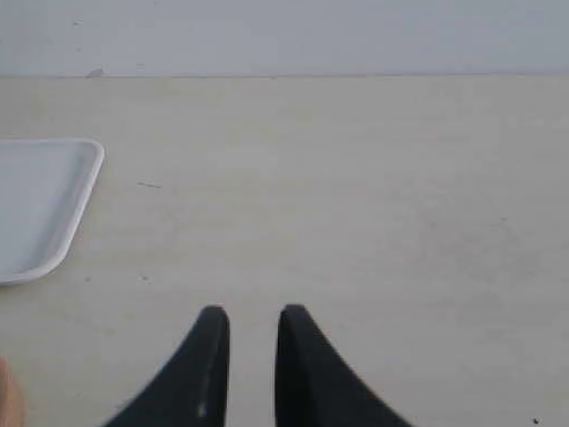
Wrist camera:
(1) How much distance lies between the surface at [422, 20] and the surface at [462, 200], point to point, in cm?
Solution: 26.5cm.
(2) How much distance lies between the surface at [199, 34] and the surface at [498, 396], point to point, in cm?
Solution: 49.4cm.
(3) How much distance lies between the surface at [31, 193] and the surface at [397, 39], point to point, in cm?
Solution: 43.0cm.
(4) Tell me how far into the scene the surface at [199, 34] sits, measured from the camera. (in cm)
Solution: 63.0cm.
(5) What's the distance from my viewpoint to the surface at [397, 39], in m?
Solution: 0.635m.
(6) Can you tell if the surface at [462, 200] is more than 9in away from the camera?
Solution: Yes.
